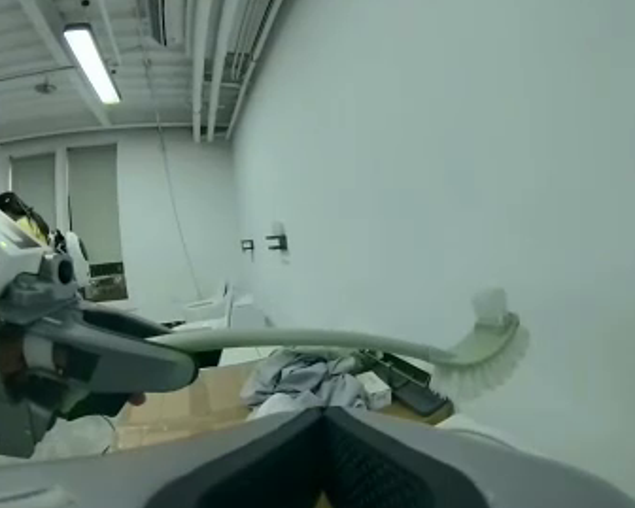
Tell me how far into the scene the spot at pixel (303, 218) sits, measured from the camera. Depth: 1.4 metres.
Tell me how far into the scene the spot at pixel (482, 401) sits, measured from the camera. Depth: 0.5 metres.
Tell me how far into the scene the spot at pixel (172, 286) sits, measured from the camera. Depth: 3.5 metres.
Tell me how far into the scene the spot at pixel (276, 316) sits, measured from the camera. Depth: 2.1 metres.
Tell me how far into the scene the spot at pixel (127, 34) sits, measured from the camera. Depth: 1.8 metres.
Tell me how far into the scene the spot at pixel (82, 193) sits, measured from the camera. Depth: 3.2 metres.
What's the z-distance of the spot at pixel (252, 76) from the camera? It's roughly 2.2 metres from the lens.
